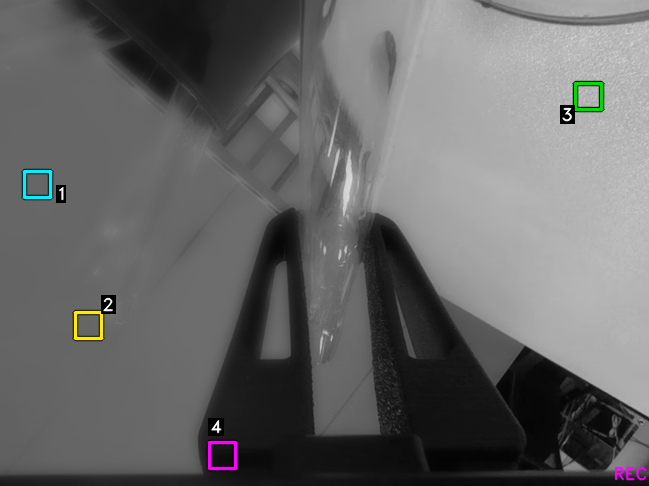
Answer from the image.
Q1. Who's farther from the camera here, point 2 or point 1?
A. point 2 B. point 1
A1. A

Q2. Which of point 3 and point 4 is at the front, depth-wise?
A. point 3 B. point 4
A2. B

